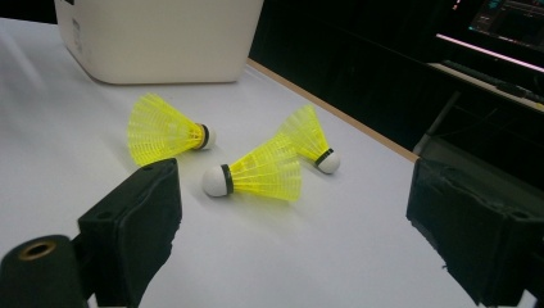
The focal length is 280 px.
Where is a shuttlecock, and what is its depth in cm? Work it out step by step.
Location: (163, 132)
Opposite edges: (160, 98), (175, 154)
Span in the image = sqrt((175 - 160)^2 + (154 - 98)^2) = 58 px
Physical span: about 5.3 cm
Distance = focal length * physical span / span in the image = 280 * 5.3 / 58 = 25.6 cm
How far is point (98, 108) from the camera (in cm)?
30.4
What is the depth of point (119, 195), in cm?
7.1
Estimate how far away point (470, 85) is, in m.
0.968
